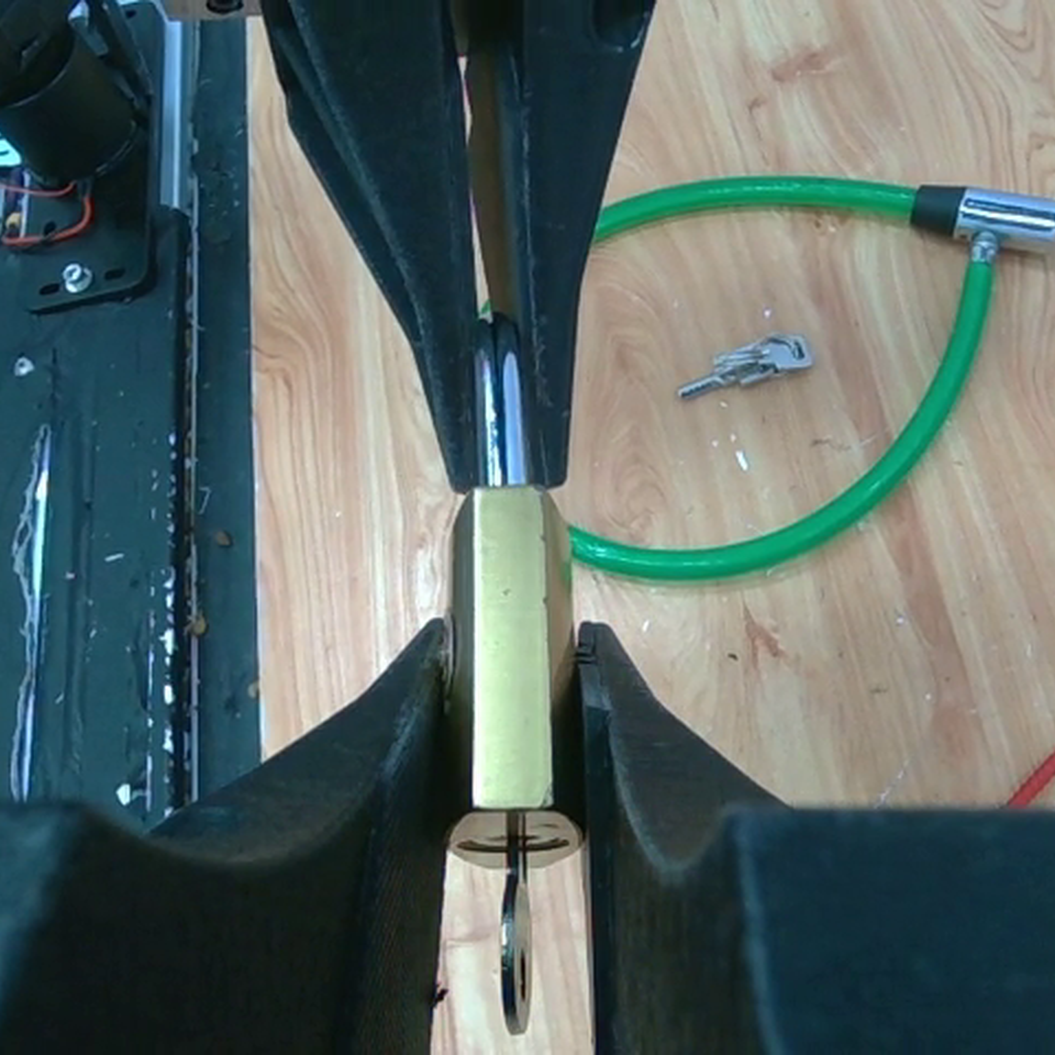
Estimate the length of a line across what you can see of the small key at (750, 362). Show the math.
Actual size: about 5.0 cm
Edge pixels: (692, 380), (808, 345)
Apparent size = sqrt((808 - 692)^2 + (380 - 345)^2) = 121 px
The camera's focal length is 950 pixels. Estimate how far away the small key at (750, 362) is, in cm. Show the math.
Distance = focal length * actual size / apparent size = 950 * 5.0 / 121 = 39.3 cm
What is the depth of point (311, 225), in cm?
47.0
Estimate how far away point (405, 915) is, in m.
0.10
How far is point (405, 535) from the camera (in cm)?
40.2
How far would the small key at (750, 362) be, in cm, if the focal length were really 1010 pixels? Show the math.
Distance = focal length * actual size / apparent size = 1010 * 5.0 / 121 = 41.7 cm
